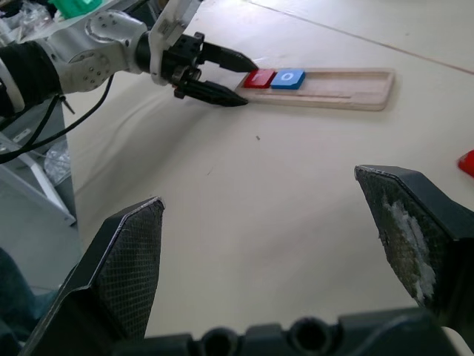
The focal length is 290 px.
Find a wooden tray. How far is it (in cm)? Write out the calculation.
Location: (336, 88)
Edge pixels: (236, 89), (390, 89)
Apparent span = 390 − 236 = 154 px
Physical span ≈ 16.5 cm
Distance = focal length × physical span ÷ apparent span = 290 × 16.5 ÷ 154 = 31.1 cm
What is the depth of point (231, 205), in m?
0.241
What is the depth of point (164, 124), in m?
0.347
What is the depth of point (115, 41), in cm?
32.4
